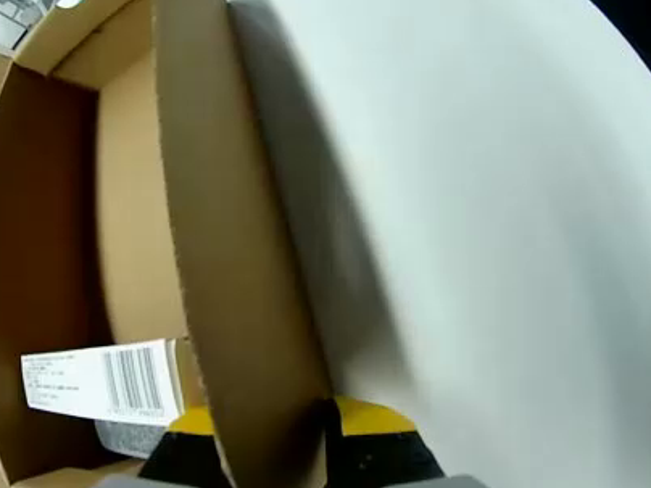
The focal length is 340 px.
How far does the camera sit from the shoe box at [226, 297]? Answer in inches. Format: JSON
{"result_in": 3.4}
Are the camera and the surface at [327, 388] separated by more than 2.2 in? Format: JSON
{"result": true}
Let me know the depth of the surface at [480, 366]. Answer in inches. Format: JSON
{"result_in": 4.9}
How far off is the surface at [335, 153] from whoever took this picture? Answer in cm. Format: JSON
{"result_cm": 15.6}
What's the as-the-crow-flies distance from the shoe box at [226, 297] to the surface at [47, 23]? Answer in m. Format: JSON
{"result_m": 0.246}
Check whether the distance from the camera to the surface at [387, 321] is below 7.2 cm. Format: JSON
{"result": false}
